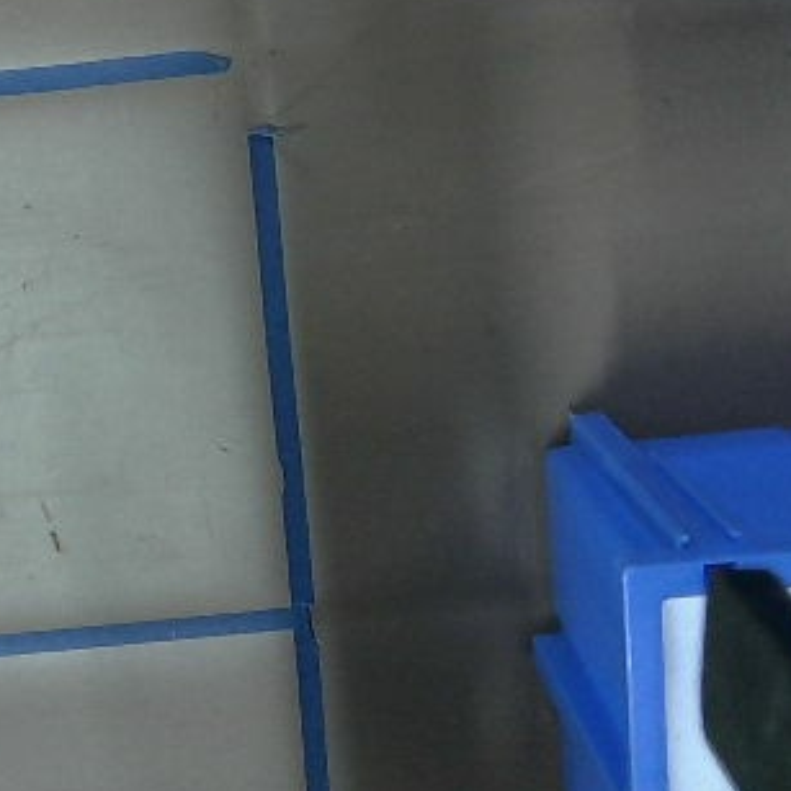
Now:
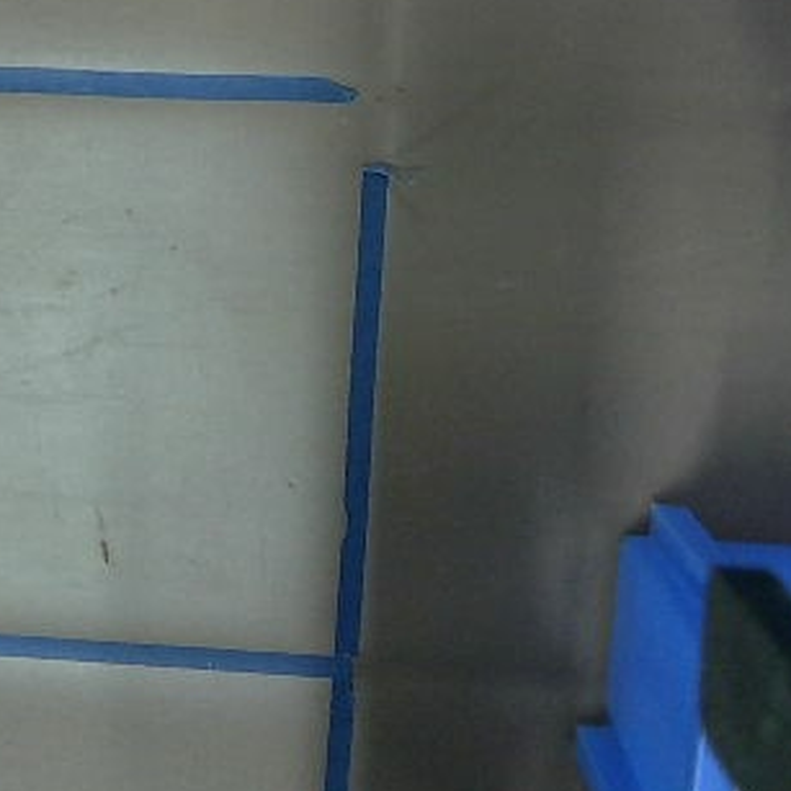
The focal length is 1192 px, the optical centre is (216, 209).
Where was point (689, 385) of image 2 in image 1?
[587, 296]
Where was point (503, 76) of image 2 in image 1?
[369, 25]
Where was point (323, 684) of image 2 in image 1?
[285, 635]
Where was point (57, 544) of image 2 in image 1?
[7, 541]
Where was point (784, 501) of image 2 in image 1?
[692, 393]
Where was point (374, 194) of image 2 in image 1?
[263, 156]
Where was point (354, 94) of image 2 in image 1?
[228, 62]
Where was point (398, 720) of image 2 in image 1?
[360, 659]
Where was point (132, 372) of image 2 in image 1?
[55, 362]
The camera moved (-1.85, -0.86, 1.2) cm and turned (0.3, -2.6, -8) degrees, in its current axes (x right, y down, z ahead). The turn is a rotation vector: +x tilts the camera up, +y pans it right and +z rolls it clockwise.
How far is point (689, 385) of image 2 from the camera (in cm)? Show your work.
In image 1: (587, 296)
Lens distortion: small
Corrected for the turn = (587, 296) rotated by (-0.3, 2.6, 8) degrees = (631, 359)
Parallax in x = 631 − 689 = -58 px
Pixels from centre = 631 − 216 = 415 px
Depth = (focal length × move right − pixels from centre × move ahead) / parallax = (1192 × (-1.85) − 415 × 1.2) / (-58) = (-2205.2 − 498) / (-58) = -2703.2 / (-58) = 46.6 cm
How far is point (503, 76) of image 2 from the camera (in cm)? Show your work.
In image 1: (369, 25)
Lens distortion: small
Corrected for the turn = (369, 25) rotated by (-0.3, 2.6, 8) degrees = (448, 57)
Parallax in x = 448 − 503 = -55 px
Pixels from centre = 448 − 216 = 232 px
Depth = (focal length × move right − pixels from centre × move ahead) / parallax = (1192 × (-1.85) − 232 × 1.2) / (-55) = (-2205.2 − 278.4) / (-55) = -2483.6 / (-55) = 45.2 cm
